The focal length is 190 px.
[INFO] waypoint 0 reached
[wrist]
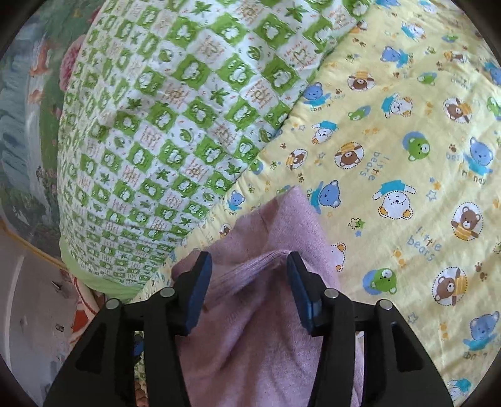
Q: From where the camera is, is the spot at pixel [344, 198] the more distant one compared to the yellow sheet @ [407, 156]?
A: Yep
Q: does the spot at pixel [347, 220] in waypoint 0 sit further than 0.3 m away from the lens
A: Nope
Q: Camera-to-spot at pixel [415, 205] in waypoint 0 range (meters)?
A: 0.113 m
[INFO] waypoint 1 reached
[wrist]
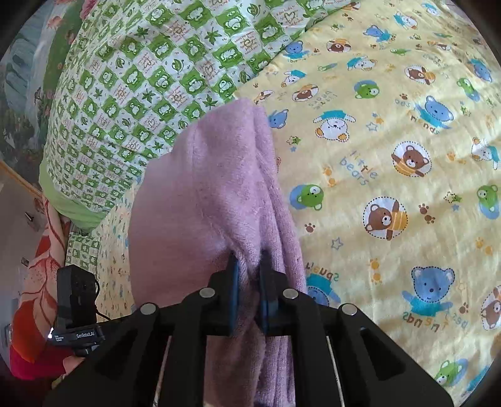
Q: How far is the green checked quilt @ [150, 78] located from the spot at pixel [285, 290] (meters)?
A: 0.366 m
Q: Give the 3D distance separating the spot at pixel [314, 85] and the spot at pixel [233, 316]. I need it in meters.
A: 0.220 m
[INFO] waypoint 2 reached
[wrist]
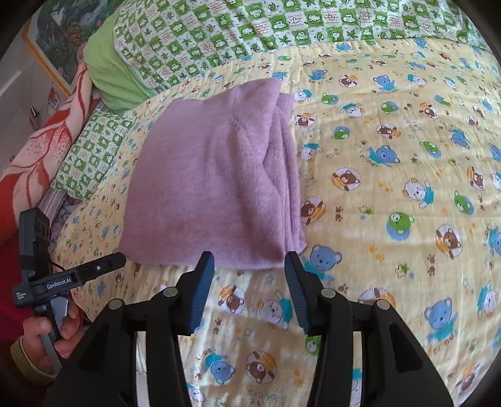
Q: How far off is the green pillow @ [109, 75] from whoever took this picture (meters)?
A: 0.427 m
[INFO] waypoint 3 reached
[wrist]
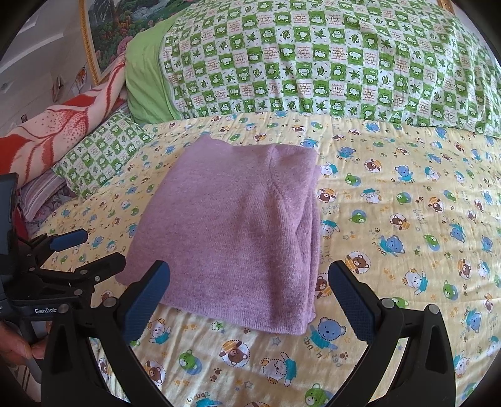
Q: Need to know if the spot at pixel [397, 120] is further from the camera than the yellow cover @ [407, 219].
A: Yep
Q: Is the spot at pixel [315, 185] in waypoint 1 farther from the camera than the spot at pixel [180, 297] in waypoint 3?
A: Nope
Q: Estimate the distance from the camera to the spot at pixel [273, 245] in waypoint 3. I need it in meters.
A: 0.174 m
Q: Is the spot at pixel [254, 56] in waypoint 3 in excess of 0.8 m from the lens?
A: Nope
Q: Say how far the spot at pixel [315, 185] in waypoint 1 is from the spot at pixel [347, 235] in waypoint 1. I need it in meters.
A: 0.048 m
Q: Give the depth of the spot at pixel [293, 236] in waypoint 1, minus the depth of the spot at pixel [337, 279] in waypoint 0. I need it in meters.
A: -0.027 m
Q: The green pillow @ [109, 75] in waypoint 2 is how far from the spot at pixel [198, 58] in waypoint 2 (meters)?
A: 0.362 m
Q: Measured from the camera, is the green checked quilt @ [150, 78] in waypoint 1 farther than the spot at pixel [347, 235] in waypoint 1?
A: Yep
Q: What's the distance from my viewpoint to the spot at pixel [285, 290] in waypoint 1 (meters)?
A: 0.083 m
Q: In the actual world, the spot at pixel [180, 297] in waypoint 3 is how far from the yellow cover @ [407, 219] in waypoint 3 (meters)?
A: 0.305 m
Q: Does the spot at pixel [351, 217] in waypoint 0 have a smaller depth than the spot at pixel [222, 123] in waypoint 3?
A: Yep
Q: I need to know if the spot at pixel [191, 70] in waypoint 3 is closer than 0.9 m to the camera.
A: Yep
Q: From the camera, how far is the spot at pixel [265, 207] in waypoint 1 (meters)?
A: 0.129 m
